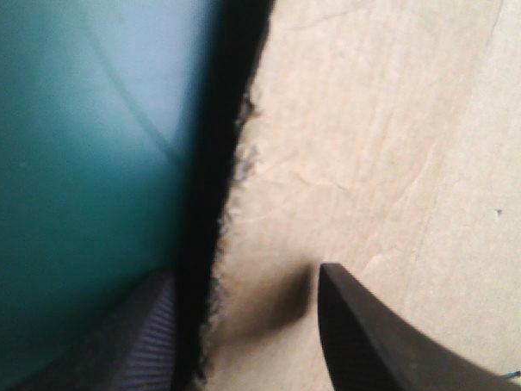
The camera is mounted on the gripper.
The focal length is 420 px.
How far is the cover located at [55, 173] displaced sideways from the gripper fingers?

left: 0.045 m

State the up/down offset of the cover located at [55, 173] from the gripper's pointing line in the tool frame.

up: 0.039 m

